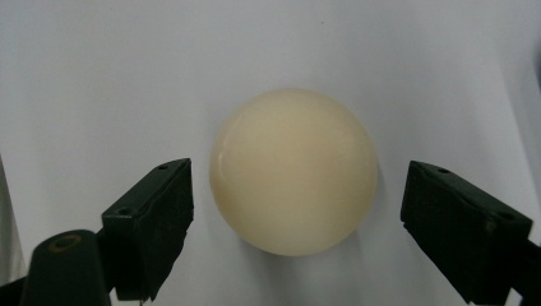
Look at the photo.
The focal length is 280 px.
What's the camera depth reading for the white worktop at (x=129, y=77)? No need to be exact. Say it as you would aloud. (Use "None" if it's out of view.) Fourteen centimetres
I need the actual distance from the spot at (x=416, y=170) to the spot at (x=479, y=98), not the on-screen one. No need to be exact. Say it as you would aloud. Nine centimetres
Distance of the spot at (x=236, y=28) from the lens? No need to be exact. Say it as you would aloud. Fourteen centimetres
